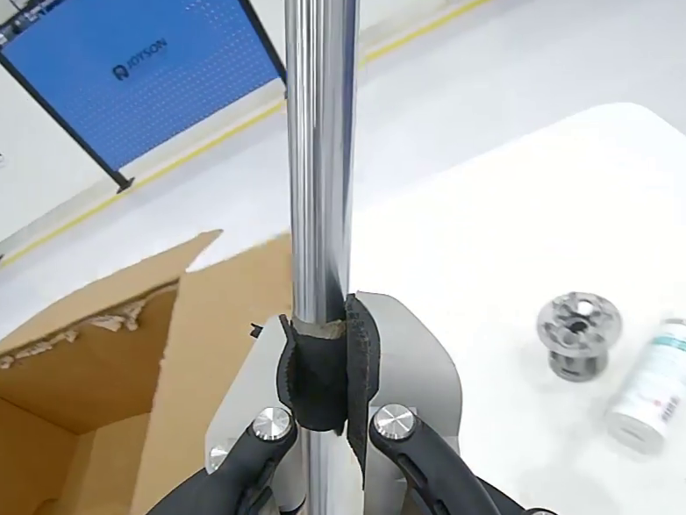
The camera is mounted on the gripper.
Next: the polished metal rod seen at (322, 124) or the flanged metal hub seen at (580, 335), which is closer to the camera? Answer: polished metal rod
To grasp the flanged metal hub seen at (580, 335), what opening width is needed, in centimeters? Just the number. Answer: 5.5
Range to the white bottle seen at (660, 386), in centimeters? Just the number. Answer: 27.1
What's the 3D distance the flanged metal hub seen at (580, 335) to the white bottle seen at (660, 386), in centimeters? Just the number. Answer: 6.0
